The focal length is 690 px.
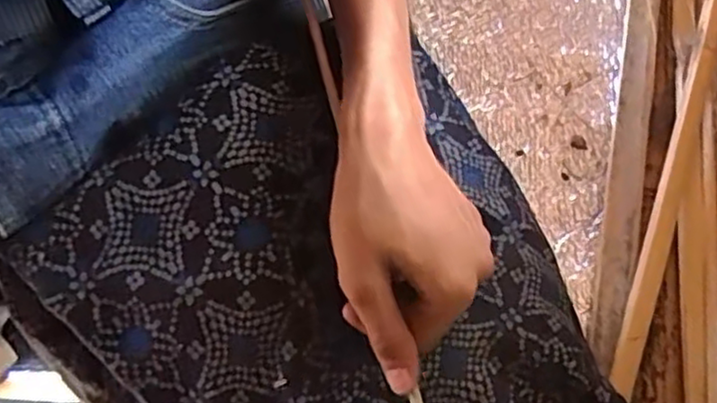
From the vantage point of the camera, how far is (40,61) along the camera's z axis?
401 millimetres

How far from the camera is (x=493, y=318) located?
38.1 cm

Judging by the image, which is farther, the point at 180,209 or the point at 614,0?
the point at 614,0

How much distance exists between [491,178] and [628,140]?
148 millimetres

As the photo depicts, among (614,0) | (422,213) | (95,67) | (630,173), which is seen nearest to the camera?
(422,213)

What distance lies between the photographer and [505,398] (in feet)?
1.225

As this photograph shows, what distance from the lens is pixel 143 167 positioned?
0.389m

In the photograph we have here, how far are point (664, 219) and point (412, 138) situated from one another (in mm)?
238

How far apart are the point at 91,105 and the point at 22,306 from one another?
114mm

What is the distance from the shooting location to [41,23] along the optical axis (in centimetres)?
39.5

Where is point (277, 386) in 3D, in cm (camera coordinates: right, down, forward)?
(-4.0, 9.6, 37.9)

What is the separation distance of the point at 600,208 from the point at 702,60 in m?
0.140

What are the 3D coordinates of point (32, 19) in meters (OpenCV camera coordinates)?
(-0.170, -0.098, 0.393)

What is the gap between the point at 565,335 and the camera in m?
0.396

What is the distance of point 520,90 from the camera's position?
54.8 cm

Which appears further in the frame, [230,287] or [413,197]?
[230,287]

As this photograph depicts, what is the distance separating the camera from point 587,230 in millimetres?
508

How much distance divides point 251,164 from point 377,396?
0.140 m

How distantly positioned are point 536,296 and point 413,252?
0.111m

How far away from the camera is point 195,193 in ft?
1.251

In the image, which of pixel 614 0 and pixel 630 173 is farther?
pixel 614 0

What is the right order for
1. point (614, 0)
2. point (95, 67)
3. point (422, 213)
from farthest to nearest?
point (614, 0), point (95, 67), point (422, 213)

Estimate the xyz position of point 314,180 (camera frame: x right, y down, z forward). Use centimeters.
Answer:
(-2.2, -1.2, 38.2)
